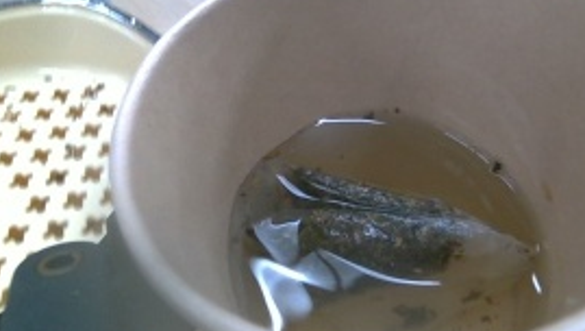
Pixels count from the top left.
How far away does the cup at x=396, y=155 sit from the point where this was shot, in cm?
13.1 cm

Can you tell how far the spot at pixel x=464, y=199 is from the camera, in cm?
12.0 cm

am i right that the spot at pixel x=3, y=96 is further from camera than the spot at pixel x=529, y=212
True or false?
true

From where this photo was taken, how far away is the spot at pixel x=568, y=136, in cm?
8.8 cm

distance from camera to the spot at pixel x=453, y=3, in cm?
9.8 cm

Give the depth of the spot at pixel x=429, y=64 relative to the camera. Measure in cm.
11.6 cm

